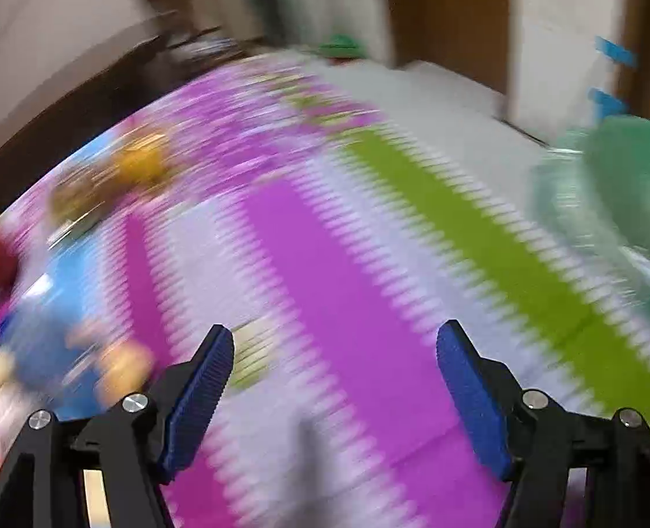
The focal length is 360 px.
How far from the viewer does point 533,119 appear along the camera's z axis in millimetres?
1289

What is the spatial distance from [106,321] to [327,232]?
0.168 meters

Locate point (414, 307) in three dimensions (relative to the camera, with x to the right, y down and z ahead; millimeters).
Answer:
(45, 22, 178)

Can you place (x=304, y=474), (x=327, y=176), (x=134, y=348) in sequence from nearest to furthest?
1. (x=304, y=474)
2. (x=134, y=348)
3. (x=327, y=176)

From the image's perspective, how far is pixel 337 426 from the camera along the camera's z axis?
0.151 m

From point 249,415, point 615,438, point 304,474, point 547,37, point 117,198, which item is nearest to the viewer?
point 615,438

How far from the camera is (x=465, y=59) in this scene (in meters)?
1.676

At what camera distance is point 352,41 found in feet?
7.130

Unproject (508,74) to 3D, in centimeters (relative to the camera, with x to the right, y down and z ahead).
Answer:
(80.6, -82.7, 127.4)

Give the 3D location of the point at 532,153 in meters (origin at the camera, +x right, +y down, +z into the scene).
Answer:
(0.898, -0.468, 1.316)

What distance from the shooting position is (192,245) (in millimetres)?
243

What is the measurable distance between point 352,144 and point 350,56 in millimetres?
2350

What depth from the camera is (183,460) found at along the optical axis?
69 millimetres

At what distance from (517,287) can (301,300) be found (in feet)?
0.382

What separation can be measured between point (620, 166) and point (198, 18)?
2.243m

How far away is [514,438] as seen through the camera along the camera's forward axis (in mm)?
64

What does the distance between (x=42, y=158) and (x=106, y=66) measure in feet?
1.262

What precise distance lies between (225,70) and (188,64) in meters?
1.539

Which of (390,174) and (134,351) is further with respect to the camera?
(390,174)

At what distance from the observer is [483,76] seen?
5.399 feet

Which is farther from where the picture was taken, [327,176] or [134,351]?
[327,176]

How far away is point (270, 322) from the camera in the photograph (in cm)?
19.2

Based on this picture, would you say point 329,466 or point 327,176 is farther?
point 327,176
